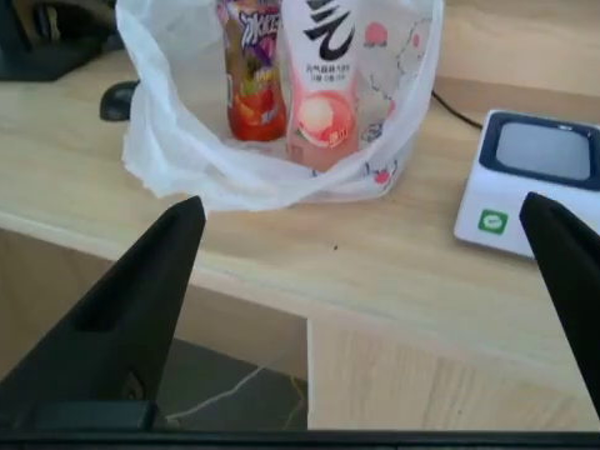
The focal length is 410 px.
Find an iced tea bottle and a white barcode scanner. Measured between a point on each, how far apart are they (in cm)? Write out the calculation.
Iced tea bottle: at (250, 70), depth ≈ 41.0 cm
White barcode scanner: at (539, 181), depth ≈ 28.4 cm
Offset across the image ≈ 25.9 cm
Depth offset = 41.0 − 28.4 = 12.6 cm
Total distance = √(offset across the image² + depth offset²) = √(25.9² + 12.6²) = 28.8 cm
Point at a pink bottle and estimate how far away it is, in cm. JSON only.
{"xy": [328, 88], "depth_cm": 32.9}
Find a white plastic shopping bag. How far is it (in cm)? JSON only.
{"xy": [188, 150], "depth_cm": 32.8}
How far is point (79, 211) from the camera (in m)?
0.37
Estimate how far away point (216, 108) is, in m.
0.48
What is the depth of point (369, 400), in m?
0.33
